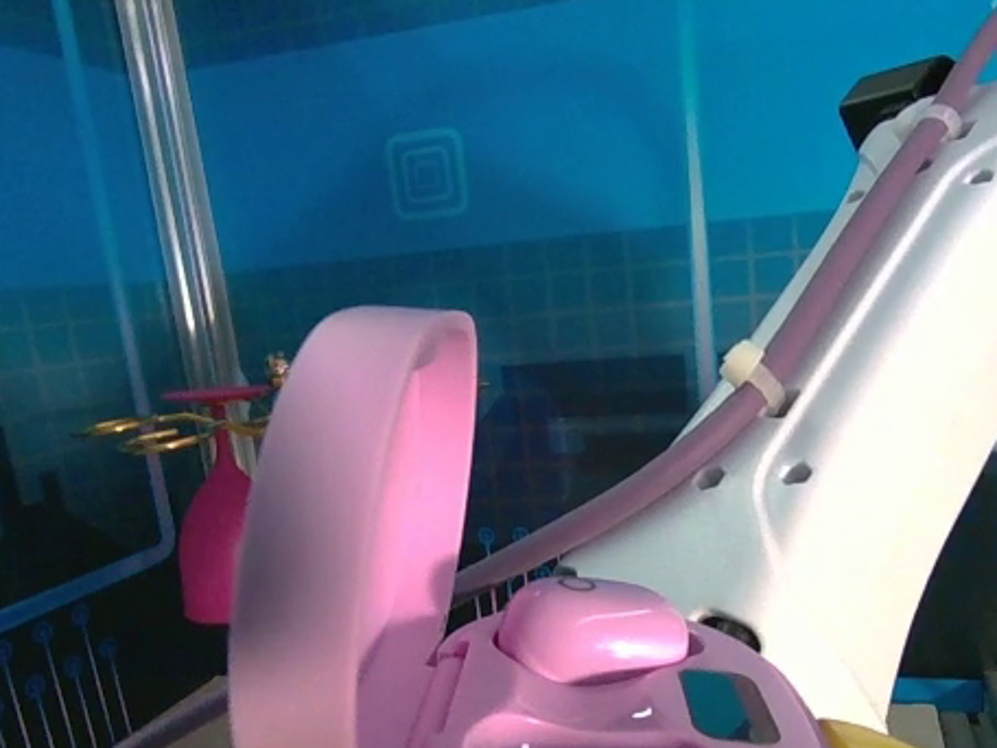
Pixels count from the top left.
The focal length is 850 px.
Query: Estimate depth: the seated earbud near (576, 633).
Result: 0.084 m
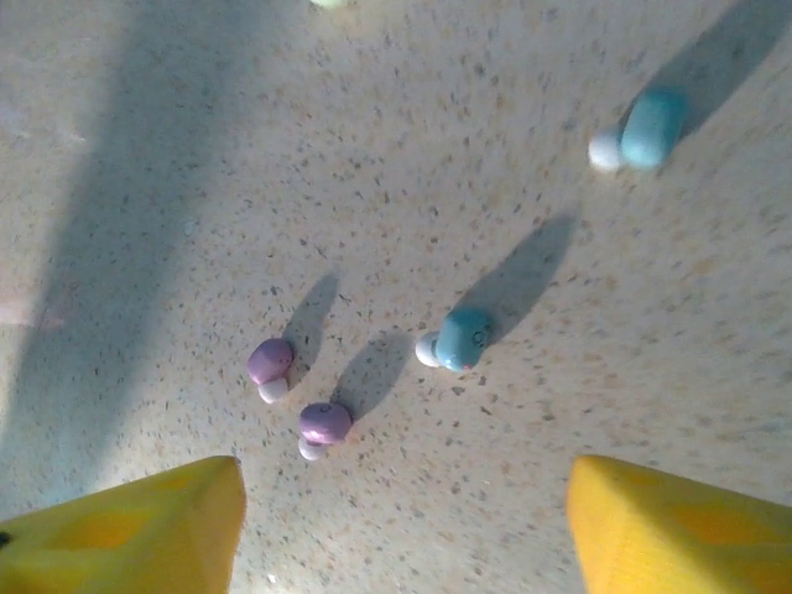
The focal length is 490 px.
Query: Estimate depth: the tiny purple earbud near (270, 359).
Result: 0.200 m
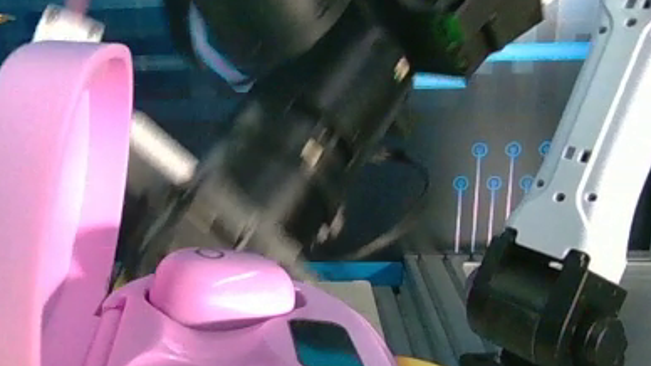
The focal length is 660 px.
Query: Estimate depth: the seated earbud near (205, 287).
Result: 0.083 m
